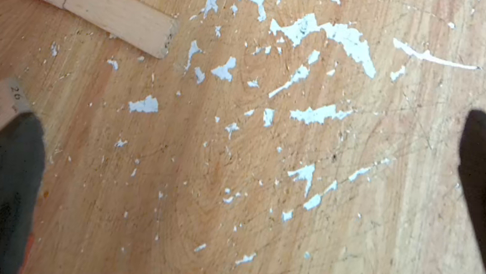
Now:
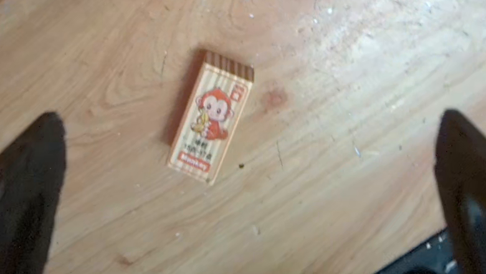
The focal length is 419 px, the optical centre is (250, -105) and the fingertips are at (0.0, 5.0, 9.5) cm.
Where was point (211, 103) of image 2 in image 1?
out of view
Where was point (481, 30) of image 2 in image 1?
[364, 242]
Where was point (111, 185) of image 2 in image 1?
out of view
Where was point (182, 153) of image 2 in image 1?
out of view
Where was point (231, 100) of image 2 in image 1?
out of view
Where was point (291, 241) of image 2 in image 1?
out of view
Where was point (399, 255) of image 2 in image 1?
out of view
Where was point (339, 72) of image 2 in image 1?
out of view
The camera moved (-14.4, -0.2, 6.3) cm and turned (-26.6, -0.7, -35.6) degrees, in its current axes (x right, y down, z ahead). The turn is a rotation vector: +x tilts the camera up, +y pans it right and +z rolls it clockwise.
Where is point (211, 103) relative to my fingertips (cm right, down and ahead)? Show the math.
Same point in image 1: out of view, so can't triangulate
Depth by eye ≈ 22.6 cm
Right of the camera ≈ -2.1 cm
Down from the camera ≈ 10.5 cm
Offset = (right, down, depth) - fingertips = (-2.1, 10.5, 22.6) - (0.0, 5.0, 9.5) = (-2.1, 5.5, 13.1) cm
Would the fingertips close on that exact spot? no
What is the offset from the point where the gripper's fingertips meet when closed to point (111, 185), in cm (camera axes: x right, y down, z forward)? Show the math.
Same point in image 1: out of view, so can't triangulate
Depth by eye ≈ 24.7 cm
Right of the camera ≈ -8.2 cm
Down from the camera ≈ 16.0 cm
Offset = (right, down, depth) - fingertips = (-8.2, 16.0, 24.7) - (0.0, 5.0, 9.5) = (-8.2, 11.0, 15.2) cm
Would the fingertips close on that exact spot? no
